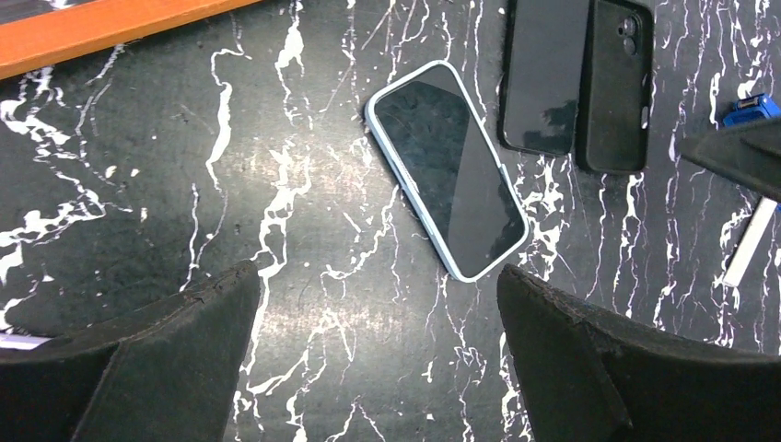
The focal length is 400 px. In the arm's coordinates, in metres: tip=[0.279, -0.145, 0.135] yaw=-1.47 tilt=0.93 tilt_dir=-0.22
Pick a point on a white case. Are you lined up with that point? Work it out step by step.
White case: pixel (400, 170)
Going straight down, the gripper lands at: (309, 249)
Error right in the image ~ 0.059 m
Error up in the image ~ 0.052 m
Image right, in the arm's axes = (cos(yaw), sin(yaw)) = (cos(-1.47), sin(-1.47)) = (0.101, -0.995)
Image up, in the arm's axes = (-sin(yaw), cos(yaw)) = (0.995, 0.101)
Move = error right * image right + error up * image up = 0.059 * (0.101, -0.995) + 0.052 * (0.995, 0.101) = (0.058, -0.053) m
Target = tip + move = (0.279, -0.145) + (0.058, -0.053) = (0.337, -0.198) m
Length of the move = sqrt(0.058**2 + (-0.053)**2) = 0.079 m
Lined up (within 0.02 m)? 0.079 >= 0.02, so no
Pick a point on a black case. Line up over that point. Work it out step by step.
Black case: pixel (611, 131)
Going straight down, the gripper lands at: (309, 249)
Error right in the image ~ 0.265 m
Error up in the image ~ 0.098 m
Image right, in the arm's axes = (cos(yaw), sin(yaw)) = (cos(-1.47), sin(-1.47)) = (0.101, -0.995)
Image up, in the arm's axes = (-sin(yaw), cos(yaw)) = (0.995, 0.101)
Move = error right * image right + error up * image up = 0.265 * (0.101, -0.995) + 0.098 * (0.995, 0.101) = (0.124, -0.254) m
Target = tip + move = (0.279, -0.145) + (0.124, -0.254) = (0.403, -0.399) m
Length of the move = sqrt(0.124**2 + (-0.254)**2) = 0.283 m
Already lined up (within 0.02 m)? 0.283 >= 0.02, so no
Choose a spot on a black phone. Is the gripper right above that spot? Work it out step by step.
Black phone: pixel (546, 22)
Going straight down, the gripper lands at: (309, 249)
Error right in the image ~ 0.187 m
Error up in the image ~ 0.177 m
Image right, in the arm's axes = (cos(yaw), sin(yaw)) = (cos(-1.47), sin(-1.47)) = (0.101, -0.995)
Image up, in the arm's axes = (-sin(yaw), cos(yaw)) = (0.995, 0.101)
Move = error right * image right + error up * image up = 0.187 * (0.101, -0.995) + 0.177 * (0.995, 0.101) = (0.195, -0.168) m
Target = tip + move = (0.279, -0.145) + (0.195, -0.168) = (0.474, -0.313) m
Length of the move = sqrt(0.195**2 + (-0.168)**2) = 0.257 m
Lined up (within 0.02 m)? 0.257 >= 0.02, so no
